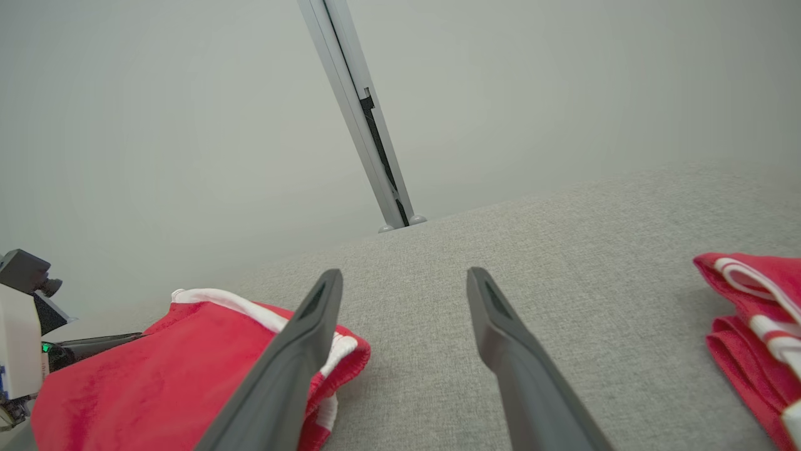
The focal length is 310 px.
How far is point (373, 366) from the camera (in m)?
0.192
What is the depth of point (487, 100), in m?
0.544
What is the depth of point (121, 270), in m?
0.755
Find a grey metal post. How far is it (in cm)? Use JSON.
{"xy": [366, 124], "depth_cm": 57.9}
